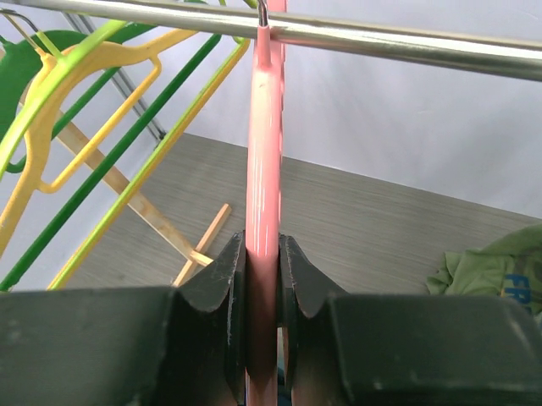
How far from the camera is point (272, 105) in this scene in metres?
0.123

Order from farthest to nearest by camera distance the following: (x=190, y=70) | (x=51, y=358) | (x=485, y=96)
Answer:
(x=485, y=96) > (x=190, y=70) > (x=51, y=358)

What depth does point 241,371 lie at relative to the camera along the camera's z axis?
9.1 cm

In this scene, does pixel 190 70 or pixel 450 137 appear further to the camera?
pixel 450 137

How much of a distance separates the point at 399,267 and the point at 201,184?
48.3cm

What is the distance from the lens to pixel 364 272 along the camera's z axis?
2.045 feet

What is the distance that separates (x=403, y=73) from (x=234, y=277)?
1.603 feet

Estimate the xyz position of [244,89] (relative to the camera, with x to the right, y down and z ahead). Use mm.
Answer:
(-56, -228, 665)

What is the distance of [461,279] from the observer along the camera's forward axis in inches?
19.04

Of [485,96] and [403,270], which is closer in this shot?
[485,96]

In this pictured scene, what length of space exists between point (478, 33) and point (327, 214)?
40.5 cm

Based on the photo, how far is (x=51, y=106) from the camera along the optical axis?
0.229 meters

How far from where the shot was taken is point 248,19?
0.119 metres

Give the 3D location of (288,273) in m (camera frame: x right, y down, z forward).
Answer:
(0.005, 0.021, 0.096)

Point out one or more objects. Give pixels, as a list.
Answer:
- pink hanger (263,152)

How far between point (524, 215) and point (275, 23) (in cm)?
69.7

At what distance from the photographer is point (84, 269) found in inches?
29.51

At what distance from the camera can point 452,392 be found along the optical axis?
1.10 inches
